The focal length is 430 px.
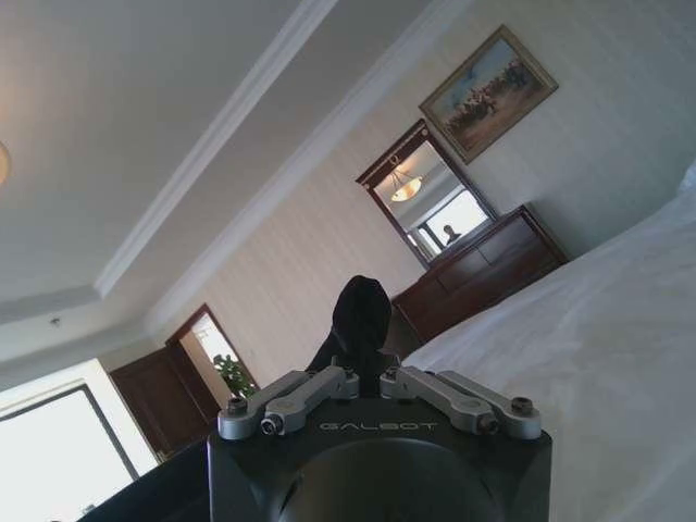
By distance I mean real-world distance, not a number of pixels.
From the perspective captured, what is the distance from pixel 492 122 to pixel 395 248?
1217mm

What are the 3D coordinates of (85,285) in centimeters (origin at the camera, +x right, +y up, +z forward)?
(-221.5, -17.4, 364.5)

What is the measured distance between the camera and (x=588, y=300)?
2.198ft

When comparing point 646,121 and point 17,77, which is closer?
point 17,77

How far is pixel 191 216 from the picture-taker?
364.2 cm

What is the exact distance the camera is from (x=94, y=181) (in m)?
2.64

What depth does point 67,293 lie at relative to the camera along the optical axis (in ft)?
11.58

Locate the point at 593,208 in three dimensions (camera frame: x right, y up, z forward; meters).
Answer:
(1.702, 0.388, 2.873)

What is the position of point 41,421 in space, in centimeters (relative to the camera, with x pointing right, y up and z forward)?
(-289.7, -150.5, 407.3)

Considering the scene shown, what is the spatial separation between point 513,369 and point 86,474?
4.81m

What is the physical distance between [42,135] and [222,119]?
3.607 ft

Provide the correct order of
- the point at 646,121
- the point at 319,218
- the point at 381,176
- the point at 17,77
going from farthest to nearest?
the point at 319,218 > the point at 381,176 > the point at 646,121 > the point at 17,77

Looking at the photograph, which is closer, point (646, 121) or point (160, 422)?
point (646, 121)

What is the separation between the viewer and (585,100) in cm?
280.6

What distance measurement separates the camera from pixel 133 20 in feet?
6.26

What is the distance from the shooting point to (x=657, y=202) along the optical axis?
2686 mm

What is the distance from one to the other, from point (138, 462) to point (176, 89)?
3781mm

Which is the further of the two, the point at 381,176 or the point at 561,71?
the point at 381,176

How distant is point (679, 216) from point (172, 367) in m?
4.93

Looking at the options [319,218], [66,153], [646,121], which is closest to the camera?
[66,153]

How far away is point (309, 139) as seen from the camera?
12.164 ft

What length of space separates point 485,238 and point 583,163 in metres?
0.86

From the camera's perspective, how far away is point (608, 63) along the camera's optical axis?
2.72 metres
